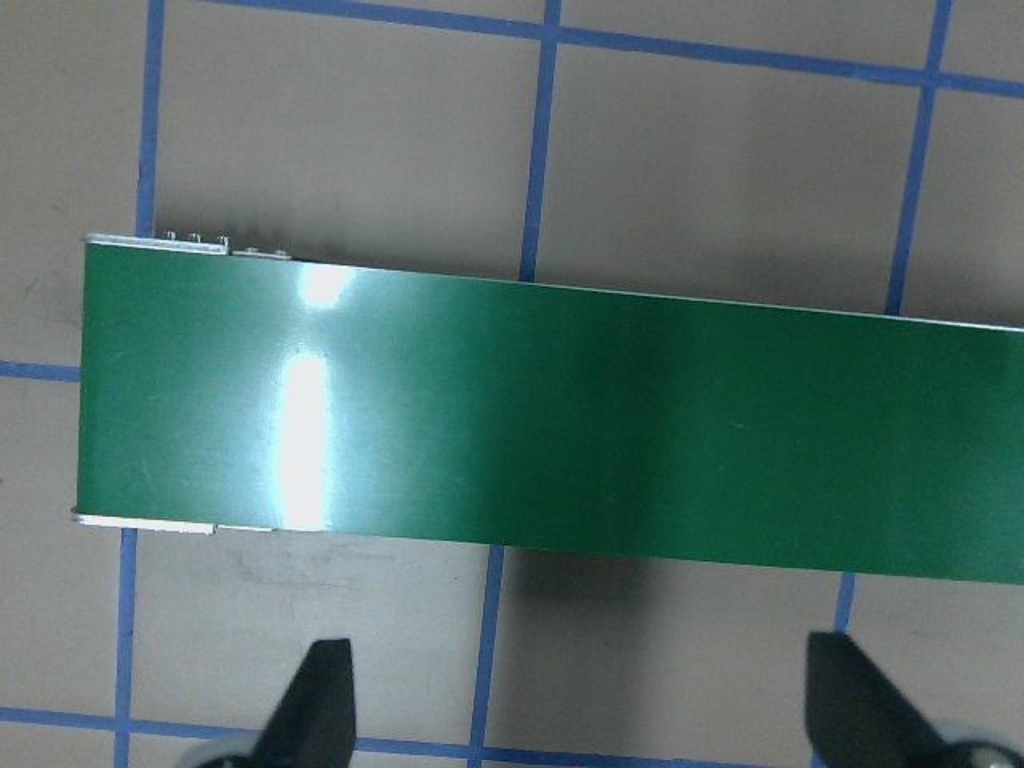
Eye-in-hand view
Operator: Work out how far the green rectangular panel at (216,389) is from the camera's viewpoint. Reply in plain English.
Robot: It's roughly 40.8 centimeters from the lens.
